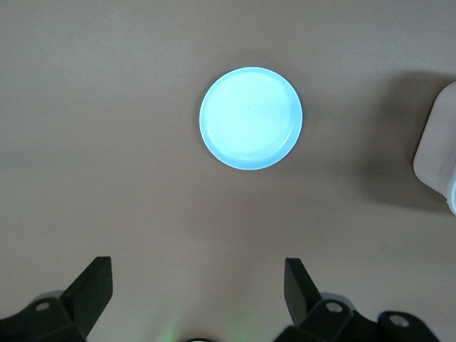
Looking at this photo, what's the depth of the blue plate at pixel (252,114), in cm? Leave out the unit.
Answer:
53.9
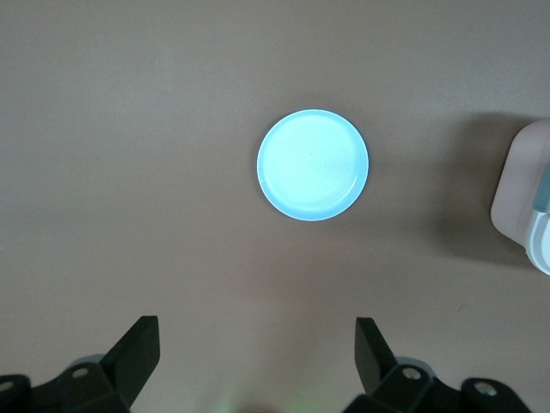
Looking at this photo, what's the depth of the blue plate at pixel (312,155), in cm? Leave out the unit.
Answer:
56.4
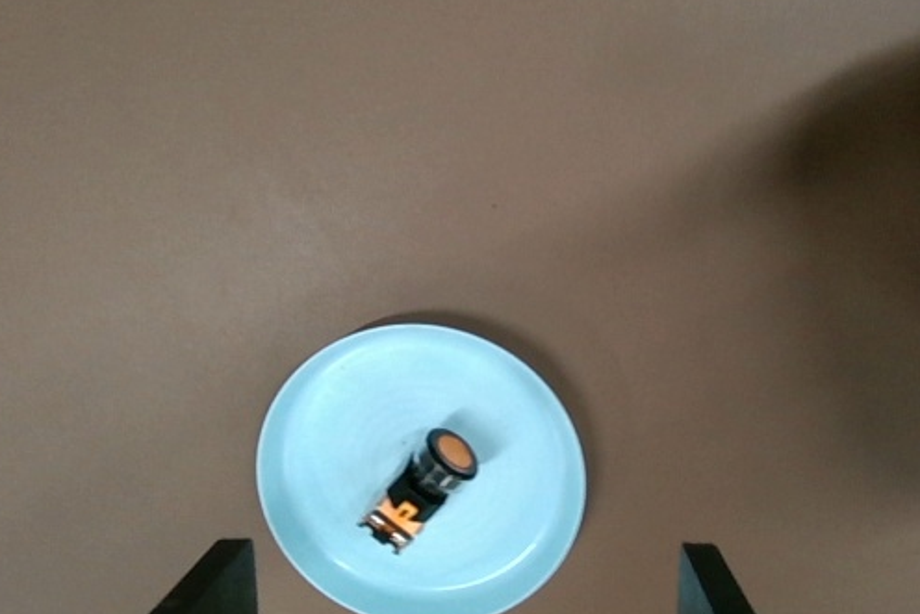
Looking at this photo, what's the depth of the blue plate at pixel (360,405), in cm? Leave out the unit.
Answer:
40.8
